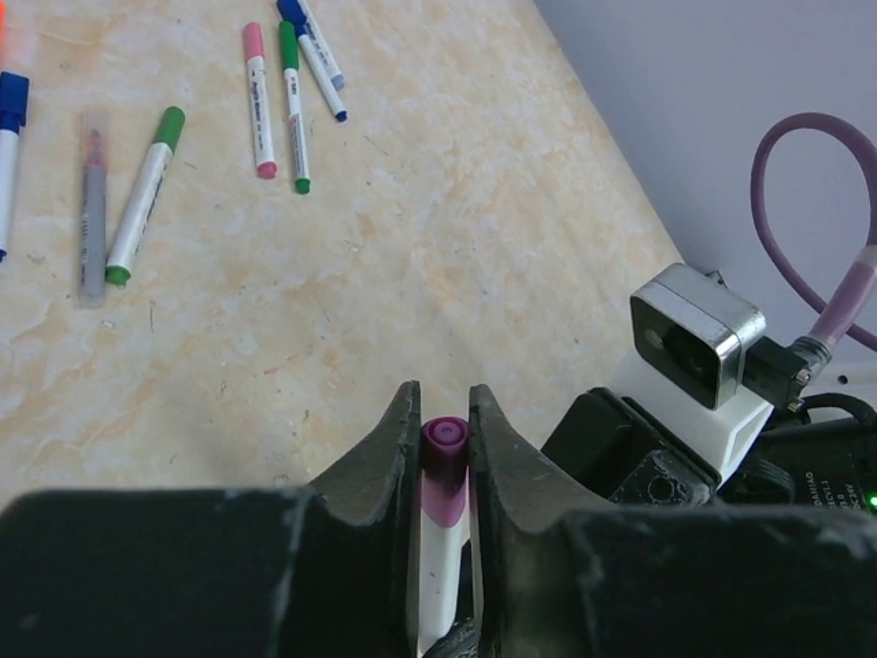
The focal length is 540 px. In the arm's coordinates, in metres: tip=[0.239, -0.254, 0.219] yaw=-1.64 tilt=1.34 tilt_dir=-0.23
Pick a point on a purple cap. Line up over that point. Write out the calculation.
Purple cap: at (441, 457)
Spot straight below the gripper: (248, 483)
Gap right in the image ~ -0.011 m (as if seen from straight overhead; perspective puts the point's pixel right of the landing spot)
Gap up in the image ~ -0.020 m (as if seen from straight overhead; perspective puts the point's pixel above the landing spot)
Image right, in the arm's axes = (cos(yaw), sin(yaw)) = (cos(-1.64), sin(-1.64)) = (-0.069, -0.998)
Image up, in the arm's axes = (-sin(yaw), cos(yaw)) = (0.998, -0.069)
Move = gap right * image right + gap up * image up = -0.011 * (-0.069, -0.998) + (-0.020) * (0.998, -0.069) = (-0.019, 0.012) m
Target = tip + move = (0.239, -0.254) + (-0.019, 0.012) = (0.220, -0.242) m
Distance to move = sqrt((-0.019)**2 + 0.012**2) = 0.022 m
Already lined up (within 0.02 m)? 0.022 >= 0.02, so no
